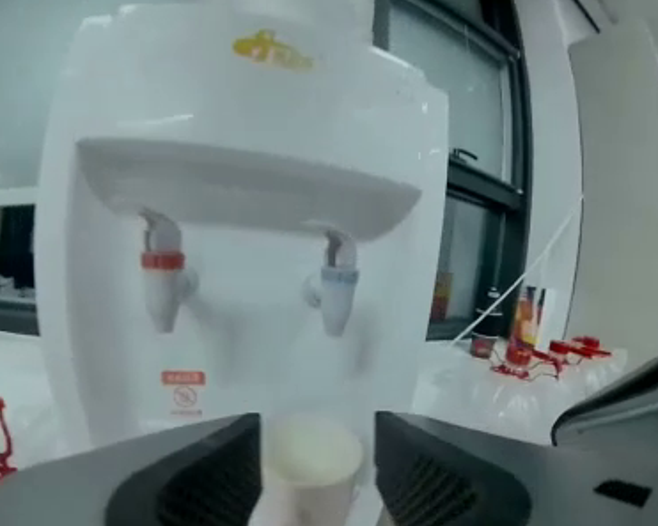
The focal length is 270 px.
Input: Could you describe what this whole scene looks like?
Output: A gripper with dark fingertips holds a pale cup in front of a white machine with two spouts. To the right there is a dark-framed window, with a white surface below it holding some red items. The walls around are pale.
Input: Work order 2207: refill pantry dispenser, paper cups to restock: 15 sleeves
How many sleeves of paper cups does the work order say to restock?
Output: The work order says to restock 15 sleeves.
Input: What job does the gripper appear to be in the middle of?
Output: Holding a cup at a water dispenser
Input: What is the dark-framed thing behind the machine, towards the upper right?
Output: It is a window.
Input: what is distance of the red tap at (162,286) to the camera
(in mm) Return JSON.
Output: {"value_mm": 127}
